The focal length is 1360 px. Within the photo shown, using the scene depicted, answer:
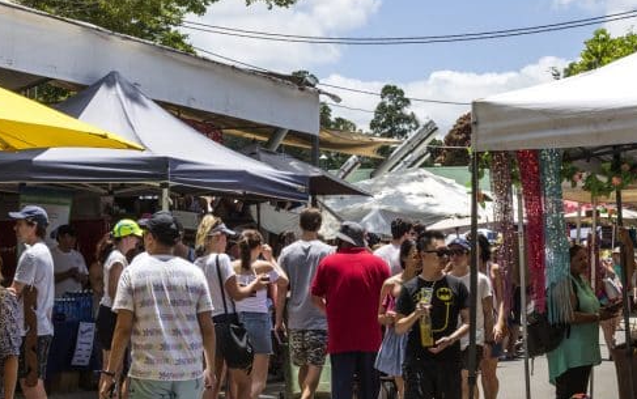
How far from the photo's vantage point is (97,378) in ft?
50.3

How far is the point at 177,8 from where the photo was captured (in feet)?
101

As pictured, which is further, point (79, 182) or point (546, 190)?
point (79, 182)

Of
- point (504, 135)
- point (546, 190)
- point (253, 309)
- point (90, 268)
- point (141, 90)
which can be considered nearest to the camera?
point (504, 135)

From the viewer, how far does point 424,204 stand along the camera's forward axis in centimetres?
2604

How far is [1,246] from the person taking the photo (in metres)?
18.3

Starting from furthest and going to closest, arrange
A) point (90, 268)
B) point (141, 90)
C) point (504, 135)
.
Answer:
point (141, 90) > point (90, 268) > point (504, 135)

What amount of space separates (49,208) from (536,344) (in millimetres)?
7568

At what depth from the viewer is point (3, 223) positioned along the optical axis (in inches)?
727

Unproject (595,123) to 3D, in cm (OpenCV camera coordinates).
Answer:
(186, -51, 911)

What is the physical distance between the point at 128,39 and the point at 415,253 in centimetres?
816

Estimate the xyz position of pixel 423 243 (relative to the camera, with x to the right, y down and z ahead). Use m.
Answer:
(0.82, 0.35, 10.59)

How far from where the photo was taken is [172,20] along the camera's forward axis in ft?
104

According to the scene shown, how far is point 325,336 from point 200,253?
1.62 meters

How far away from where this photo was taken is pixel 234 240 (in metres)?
15.8

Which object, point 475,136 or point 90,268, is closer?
point 475,136

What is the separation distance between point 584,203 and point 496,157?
45.5 ft

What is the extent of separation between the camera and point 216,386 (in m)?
12.6

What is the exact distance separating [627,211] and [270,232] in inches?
668

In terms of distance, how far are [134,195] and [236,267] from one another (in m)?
6.79

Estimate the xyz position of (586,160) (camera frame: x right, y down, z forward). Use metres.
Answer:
(2.51, -0.37, 12.70)

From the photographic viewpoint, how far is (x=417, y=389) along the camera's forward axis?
10.2 m

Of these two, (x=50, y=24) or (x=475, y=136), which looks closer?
(x=475, y=136)
